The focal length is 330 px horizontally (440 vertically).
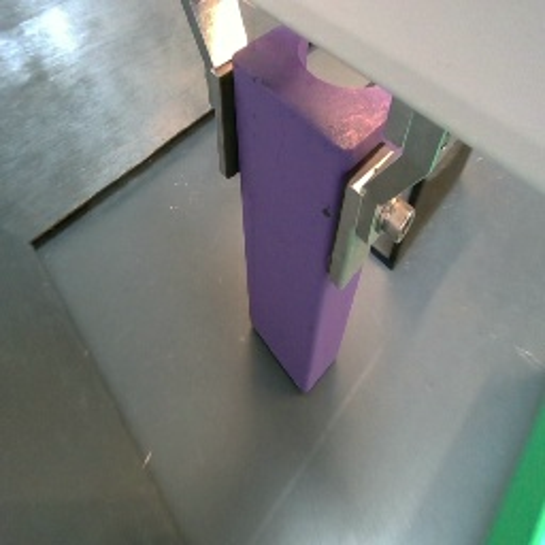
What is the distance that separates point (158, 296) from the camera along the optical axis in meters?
0.26

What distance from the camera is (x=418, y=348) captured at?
9.43 inches

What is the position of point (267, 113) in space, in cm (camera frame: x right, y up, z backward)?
(0.0, 4.7, -12.9)

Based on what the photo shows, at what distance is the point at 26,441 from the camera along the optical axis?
0.17 m

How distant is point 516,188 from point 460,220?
0.07 m

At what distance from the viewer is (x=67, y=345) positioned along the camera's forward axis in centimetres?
22.6

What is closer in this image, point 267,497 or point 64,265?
point 267,497

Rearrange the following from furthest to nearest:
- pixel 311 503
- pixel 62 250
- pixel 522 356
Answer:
pixel 62 250, pixel 522 356, pixel 311 503

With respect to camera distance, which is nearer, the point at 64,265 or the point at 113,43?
the point at 64,265

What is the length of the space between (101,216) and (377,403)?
0.858 ft

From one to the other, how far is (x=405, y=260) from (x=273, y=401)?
14.1cm

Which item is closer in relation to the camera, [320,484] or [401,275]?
[320,484]

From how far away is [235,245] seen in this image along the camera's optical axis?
0.28m

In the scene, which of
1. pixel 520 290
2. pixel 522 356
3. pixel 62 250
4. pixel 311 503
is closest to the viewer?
pixel 311 503

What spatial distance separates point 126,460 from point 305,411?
112 millimetres

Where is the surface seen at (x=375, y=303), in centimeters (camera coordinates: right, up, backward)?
(8.5, -1.7, -25.7)

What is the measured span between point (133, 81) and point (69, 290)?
15.9 cm

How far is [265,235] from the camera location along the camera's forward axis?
17.8 cm

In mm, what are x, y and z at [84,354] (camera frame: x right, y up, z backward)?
(-127, -42, -230)

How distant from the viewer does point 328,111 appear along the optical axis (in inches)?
4.56

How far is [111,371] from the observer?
0.773ft

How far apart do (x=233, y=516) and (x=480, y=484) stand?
0.489ft

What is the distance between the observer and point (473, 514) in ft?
0.63
